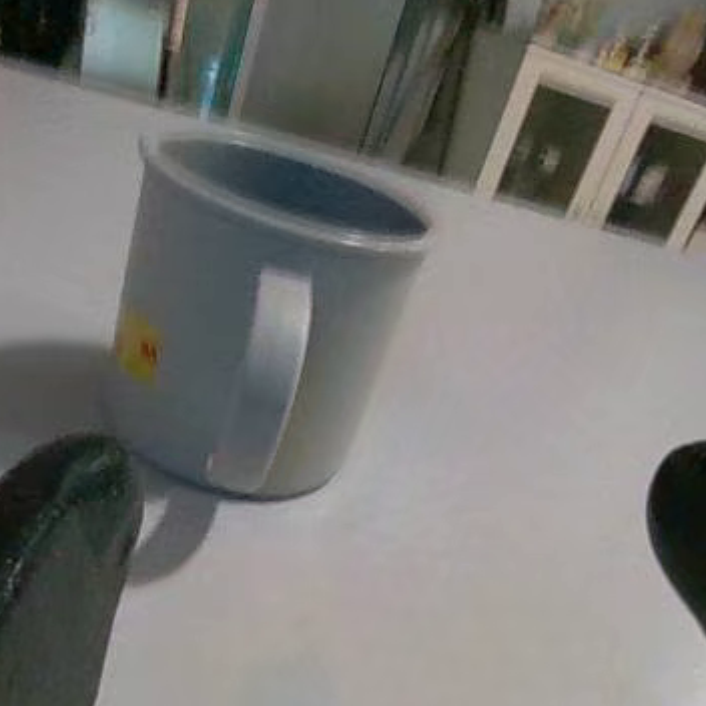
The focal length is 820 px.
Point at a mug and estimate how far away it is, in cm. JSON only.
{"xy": [271, 265], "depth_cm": 18.4}
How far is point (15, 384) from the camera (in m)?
0.24
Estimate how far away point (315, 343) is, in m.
0.20
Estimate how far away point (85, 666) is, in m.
0.08
